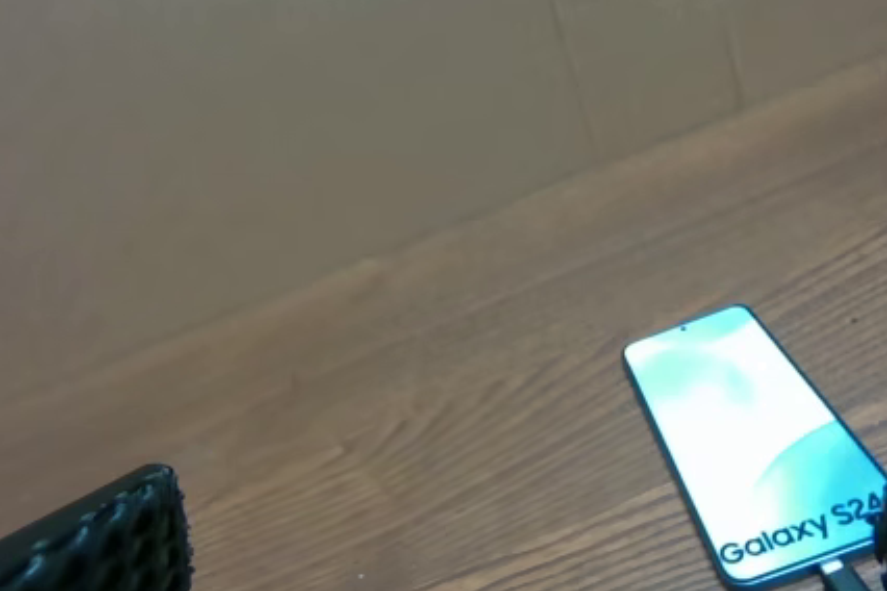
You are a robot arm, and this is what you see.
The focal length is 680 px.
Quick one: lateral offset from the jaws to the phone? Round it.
Approximately 11 centimetres to the right.

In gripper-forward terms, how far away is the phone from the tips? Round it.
Looks like 14 centimetres.

